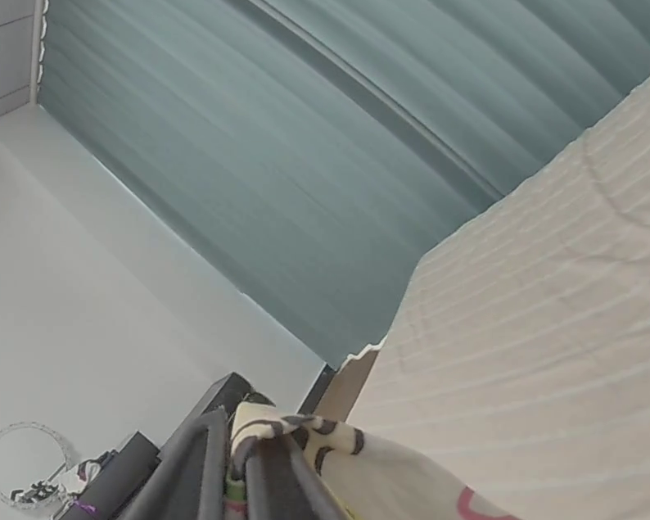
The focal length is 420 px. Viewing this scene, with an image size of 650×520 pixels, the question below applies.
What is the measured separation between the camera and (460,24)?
51.61 inches

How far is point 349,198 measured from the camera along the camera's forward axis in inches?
77.42

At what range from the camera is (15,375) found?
209.5 centimetres

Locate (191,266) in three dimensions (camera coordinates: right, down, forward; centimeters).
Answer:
(-86.1, 5.5, 267.0)

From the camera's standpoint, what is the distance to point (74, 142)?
8.407 ft

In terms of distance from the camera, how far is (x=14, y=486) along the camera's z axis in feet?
6.073

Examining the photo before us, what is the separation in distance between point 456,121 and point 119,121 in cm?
193.3

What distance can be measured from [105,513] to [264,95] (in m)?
2.172

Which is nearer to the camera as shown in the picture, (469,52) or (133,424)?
(469,52)

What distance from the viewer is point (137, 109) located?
2.153 metres

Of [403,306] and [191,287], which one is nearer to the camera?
[403,306]

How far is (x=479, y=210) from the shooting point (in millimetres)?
1728

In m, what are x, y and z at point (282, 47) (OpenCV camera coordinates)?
(-0.147, -0.868, 1.603)

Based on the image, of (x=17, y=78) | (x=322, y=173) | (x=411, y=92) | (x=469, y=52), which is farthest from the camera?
(x=17, y=78)

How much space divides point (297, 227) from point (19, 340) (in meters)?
1.856

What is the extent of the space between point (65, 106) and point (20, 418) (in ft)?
6.848

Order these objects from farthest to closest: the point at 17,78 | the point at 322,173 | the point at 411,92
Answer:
the point at 17,78, the point at 322,173, the point at 411,92

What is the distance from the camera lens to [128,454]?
199.9 centimetres

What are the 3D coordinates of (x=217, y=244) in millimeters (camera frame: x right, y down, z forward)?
(-671, -90, 2609)

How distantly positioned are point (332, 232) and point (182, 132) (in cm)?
97.5

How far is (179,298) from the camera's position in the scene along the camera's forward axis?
8.361 feet

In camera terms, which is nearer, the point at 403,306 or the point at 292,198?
the point at 403,306

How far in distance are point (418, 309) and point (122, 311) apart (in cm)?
205.6
